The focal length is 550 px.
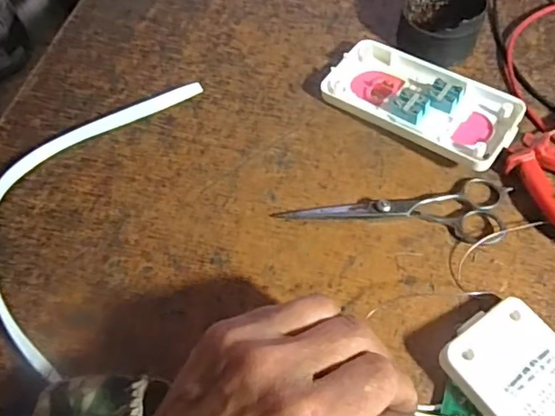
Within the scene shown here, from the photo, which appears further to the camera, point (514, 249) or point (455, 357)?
point (514, 249)

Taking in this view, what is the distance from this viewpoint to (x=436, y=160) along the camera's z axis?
0.355 meters

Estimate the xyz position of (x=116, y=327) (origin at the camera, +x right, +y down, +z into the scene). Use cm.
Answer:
(-8.7, 6.5, 30.8)

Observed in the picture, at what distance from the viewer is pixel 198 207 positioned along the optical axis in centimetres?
34.4

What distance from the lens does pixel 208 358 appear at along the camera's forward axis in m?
0.240

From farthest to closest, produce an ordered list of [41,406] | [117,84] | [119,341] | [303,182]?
[117,84], [303,182], [119,341], [41,406]

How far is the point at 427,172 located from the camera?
0.351m

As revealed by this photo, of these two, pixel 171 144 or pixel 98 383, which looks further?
pixel 171 144

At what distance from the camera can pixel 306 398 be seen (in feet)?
0.684

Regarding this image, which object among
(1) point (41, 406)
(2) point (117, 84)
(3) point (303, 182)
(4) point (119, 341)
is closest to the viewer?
(1) point (41, 406)

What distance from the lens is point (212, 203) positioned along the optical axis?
1.131 ft

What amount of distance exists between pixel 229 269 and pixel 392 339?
10.1 cm

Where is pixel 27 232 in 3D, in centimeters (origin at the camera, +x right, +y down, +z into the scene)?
(-14.8, 1.4, 33.9)

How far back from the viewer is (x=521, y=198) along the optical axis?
13.29 inches

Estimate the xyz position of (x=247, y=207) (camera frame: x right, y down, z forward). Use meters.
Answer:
(-0.018, -0.001, 0.342)

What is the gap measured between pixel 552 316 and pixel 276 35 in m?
0.273

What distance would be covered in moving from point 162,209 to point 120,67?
0.127 metres

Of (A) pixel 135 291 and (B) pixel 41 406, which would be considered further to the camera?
(A) pixel 135 291

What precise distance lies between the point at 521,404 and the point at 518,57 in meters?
0.255

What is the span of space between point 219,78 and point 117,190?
11.0 cm

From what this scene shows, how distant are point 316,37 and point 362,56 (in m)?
0.044

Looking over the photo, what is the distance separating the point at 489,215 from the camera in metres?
0.328

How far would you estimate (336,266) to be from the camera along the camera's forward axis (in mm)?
320
